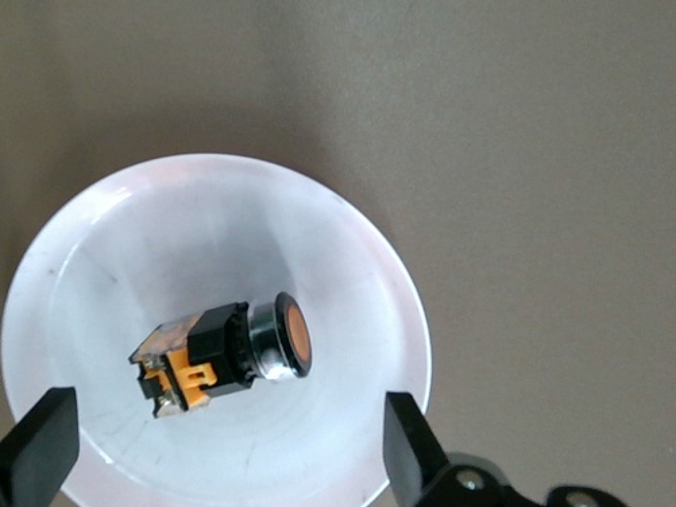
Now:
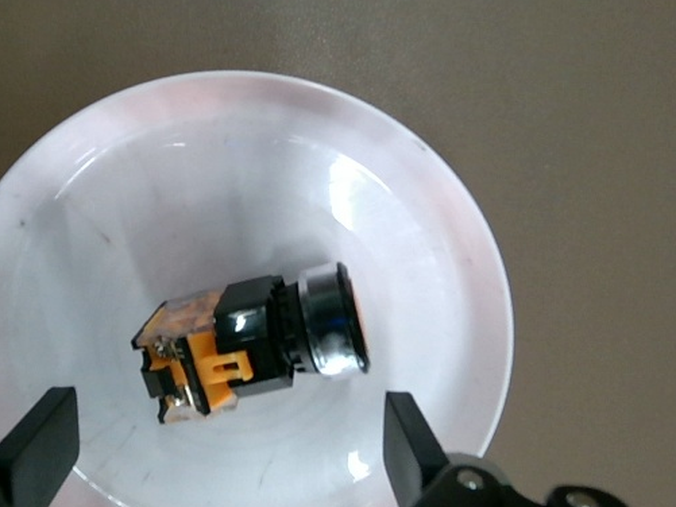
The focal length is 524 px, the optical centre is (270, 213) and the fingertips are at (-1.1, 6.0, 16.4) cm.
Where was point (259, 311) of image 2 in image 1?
[219, 332]
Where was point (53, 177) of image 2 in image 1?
[70, 236]
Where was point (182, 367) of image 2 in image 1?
[166, 376]
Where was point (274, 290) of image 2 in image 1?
[235, 314]
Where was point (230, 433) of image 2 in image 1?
[219, 425]
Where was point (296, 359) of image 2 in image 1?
[248, 368]
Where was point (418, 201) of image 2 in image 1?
[350, 239]
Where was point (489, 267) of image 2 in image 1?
[408, 289]
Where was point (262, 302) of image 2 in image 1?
[222, 326]
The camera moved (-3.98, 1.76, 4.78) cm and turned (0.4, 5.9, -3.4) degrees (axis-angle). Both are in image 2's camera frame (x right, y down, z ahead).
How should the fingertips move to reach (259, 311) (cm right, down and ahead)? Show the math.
Same point in image 1: (219, 332)
Lens distortion: small
Without the rotation = (219, 332) rotated by (-0.4, -5.9, 3.4) degrees = (156, 333)
Parallax in x = 156 - 259 = -103 px
Pixels from centre = 156 - 270 = -114 px
Depth = (focal length * move right - pixels from centre * move ahead) / parallax = (524 * (-3.98) - (-114) * 4.78) / (-103) = (-2085.52 - (-544.92)) / (-103) = -1540.6 / (-103) = 15.0 cm
Right of the camera = (x - centre x) * depth / focal length = (259 - 270) * 15.0 / 524 = -0.3 cm
Down from the camera = (y - centre y) * depth / focal length = (311 - 213) * 15.0 / 524 = 2.8 cm
Offset = (right, down, depth) - fingertips = (-0.3, 2.8, 15.0) - (-1.1, 6.0, 16.4) = (0.8, -3.2, -1.4) cm
Between the fingers? no
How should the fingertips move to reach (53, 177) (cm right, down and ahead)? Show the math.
Same point in image 1: (70, 236)
Lens distortion: small
Without the rotation = (70, 236) rotated by (-0.4, -5.9, 3.4) degrees = (4, 227)
Parallax in y = 227 - 177 = 50 px
Pixels from centre = 227 - 213 = 14 px
Depth = (focal length * move down - pixels from centre * move ahead) / parallax = (524 * 1.76 - 14 * 4.78) / 50 = (922.24 - 66.92) / 50 = 855.32 / 50 = 17.1 cm
Right of the camera = (x - centre x) * depth / focal length = (53 - 270) * 17.1 / 524 = -7.1 cm
Down from the camera = (y - centre y) * depth / focal length = (177 - 213) * 17.1 / 524 = -1.2 cm
Offset = (right, down, depth) - fingertips = (-7.1, -1.2, 17.1) - (-1.1, 6.0, 16.4) = (-6.0, -7.2, 0.7) cm
Between the fingers? no
